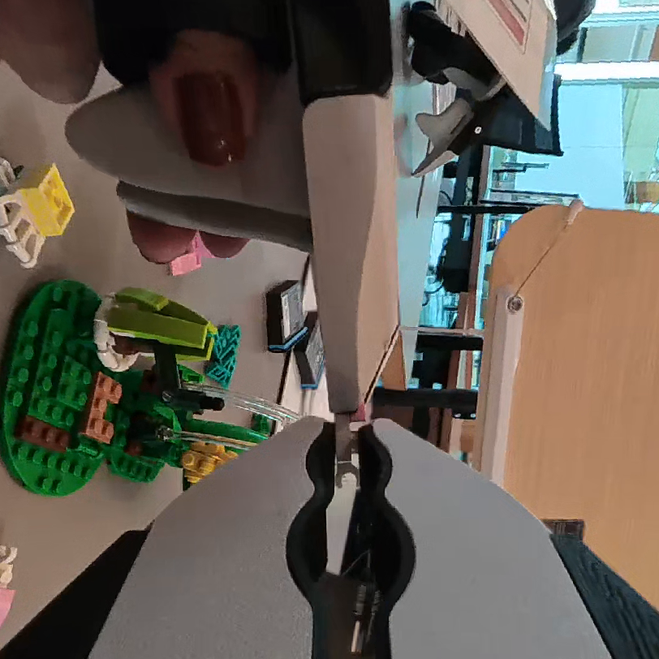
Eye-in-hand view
the spot at column 566, row 342 depth - 51.8 centimeters.
farther of the spot at column 33, row 597 and the spot at column 539, row 523 - The spot at column 33, row 597.
far object the spot at column 470, row 354 vs the spot at column 195, row 295 - The spot at column 470, row 354.
the spot at column 218, row 287 depth estimate - 38.4 centimeters.
real distance the spot at column 195, row 295 to the spot at column 566, row 342 - 30.5 centimeters.
sensor-to-spot at column 639, row 629 distance - 7.2 centimeters.
